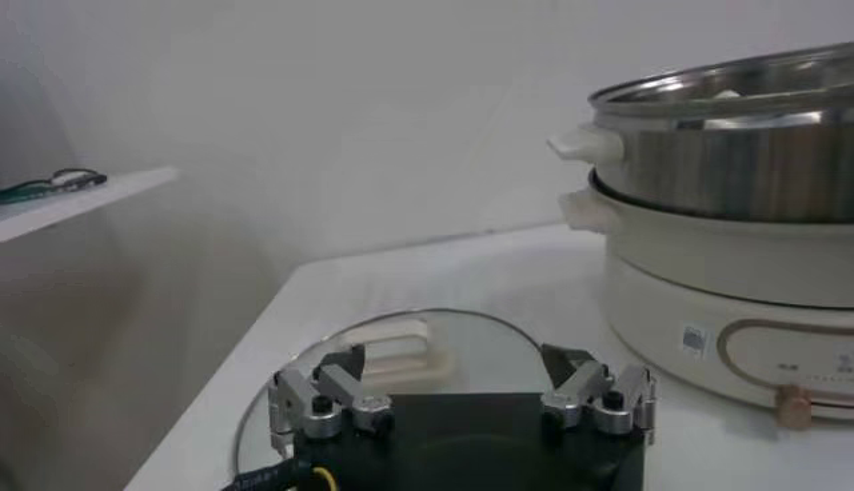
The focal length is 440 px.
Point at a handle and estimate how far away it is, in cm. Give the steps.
Location: (591, 146)
Opposite edges: (549, 144), (622, 144)
Size in the image = 622 - 549 = 73 px
True size ~ 5.8 cm
Distance = focal length * true size / size in the image = 440 * 5.8 / 73 = 35.0 cm
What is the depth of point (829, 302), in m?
0.254
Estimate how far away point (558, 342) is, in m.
0.430
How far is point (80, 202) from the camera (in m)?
0.474
